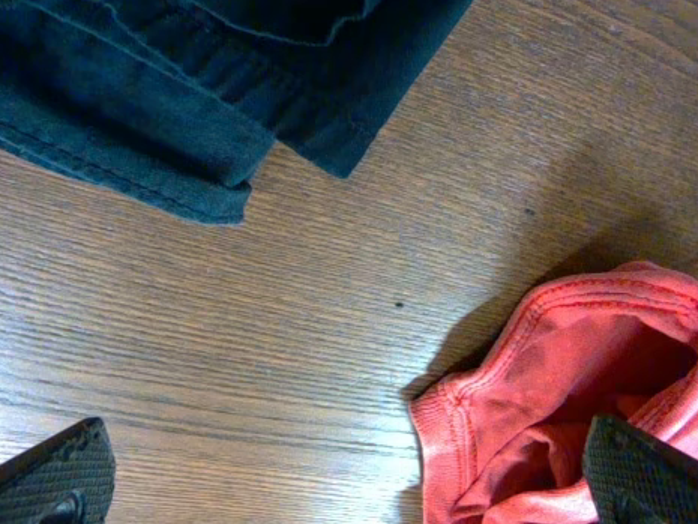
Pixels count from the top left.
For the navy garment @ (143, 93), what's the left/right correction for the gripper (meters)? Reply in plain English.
Centering the tool tip on the navy garment @ (143, 93) calls for a sideways translation of 0.043 m left.
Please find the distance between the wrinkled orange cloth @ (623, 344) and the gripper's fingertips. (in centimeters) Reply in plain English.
Distance from the claw tips to the wrinkled orange cloth @ (623, 344) is estimated at 12.1 cm.
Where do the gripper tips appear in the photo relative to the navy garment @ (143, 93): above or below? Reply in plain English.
The gripper tips appear below the navy garment @ (143, 93) in the photo.
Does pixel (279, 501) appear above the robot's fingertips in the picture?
No.
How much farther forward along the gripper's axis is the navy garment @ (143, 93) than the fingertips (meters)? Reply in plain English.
Only counting the approach direction, the navy garment @ (143, 93) is forward of the fingertip plane by 0.035 m.
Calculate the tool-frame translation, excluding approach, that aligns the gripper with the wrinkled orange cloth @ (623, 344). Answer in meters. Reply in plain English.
The alignment correction needed for the wrinkled orange cloth @ (623, 344) in the end effector's frame is 0.095 m right and 0.026 m down.
